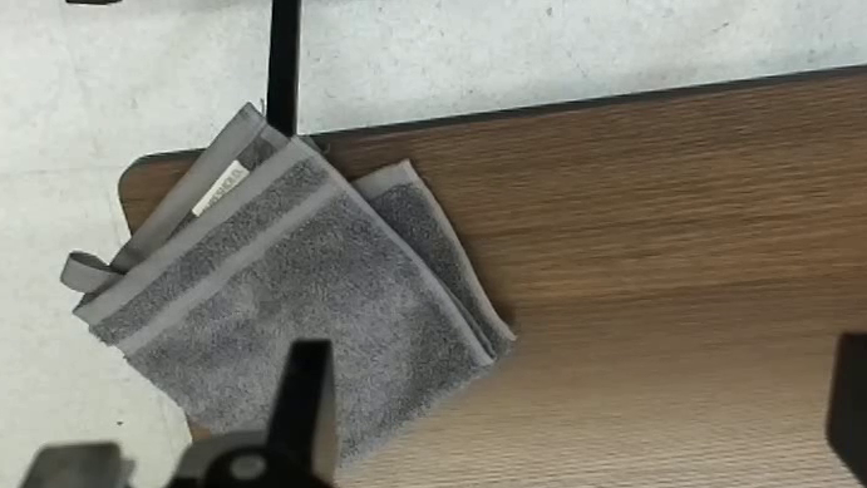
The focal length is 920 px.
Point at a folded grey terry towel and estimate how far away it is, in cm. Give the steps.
Location: (313, 301)
Edges: (186, 173), (402, 426)
Apparent size = √((402 - 186)² + (426 - 173)²) = 333 px
Physical size ≈ 17.9 cm
Depth = focal length × physical size / apparent size = 920 × 17.9 / 333 = 49.5 cm
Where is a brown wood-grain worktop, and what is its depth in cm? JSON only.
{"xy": [732, 281], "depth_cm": 49.1}
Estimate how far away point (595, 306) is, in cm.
50.0
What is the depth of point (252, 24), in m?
1.113
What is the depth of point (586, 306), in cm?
50.1
